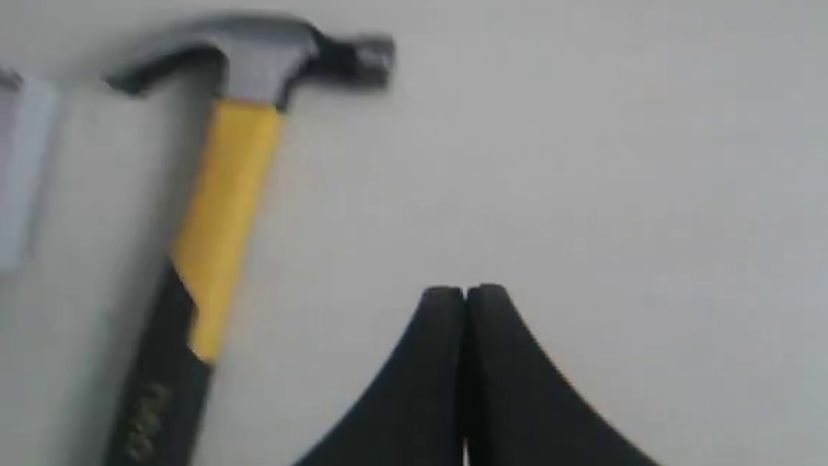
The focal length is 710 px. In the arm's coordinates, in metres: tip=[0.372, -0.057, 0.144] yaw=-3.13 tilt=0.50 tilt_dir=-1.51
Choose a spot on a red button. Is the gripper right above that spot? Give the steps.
Red button: at (26, 170)
Spot straight below the gripper: (463, 285)
Error right in the image: about -0.180 m
Error up in the image: about 0.044 m
Image right, in the arm's axes = (cos(yaw), sin(yaw)) = (cos(-3.13), sin(-3.13)) = (-1.000, -0.012)
Image up, in the arm's axes = (-sin(yaw), cos(yaw)) = (0.012, -1.000)
Move = error right * image right + error up * image up = -0.180 * (-1.000, -0.012) + 0.044 * (0.012, -1.000) = (0.181, -0.042) m
Goal = tip + move = (0.372, -0.057) + (0.181, -0.042) = (0.553, -0.099) m
Distance to move = sqrt(0.181^2 + (-0.042)^2) = 0.186 m
Lined up (within 0.02 m)? 0.186 >= 0.02, so no
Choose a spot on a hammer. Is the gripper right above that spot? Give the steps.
Hammer: at (217, 215)
Spot straight below the gripper: (463, 285)
Error right in the image: about -0.095 m
Error up in the image: about 0.026 m
Image right, in the arm's axes = (cos(yaw), sin(yaw)) = (cos(-3.13), sin(-3.13)) = (-1.000, -0.012)
Image up, in the arm's axes = (-sin(yaw), cos(yaw)) = (0.012, -1.000)
Move = error right * image right + error up * image up = -0.095 * (-1.000, -0.012) + 0.026 * (0.012, -1.000) = (0.095, -0.025) m
Goal = tip + move = (0.372, -0.057) + (0.095, -0.025) = (0.467, -0.082) m
Distance to move = sqrt(0.095^2 + (-0.025)^2) = 0.098 m
Lined up (within 0.02 m)? 0.098 >= 0.02, so no
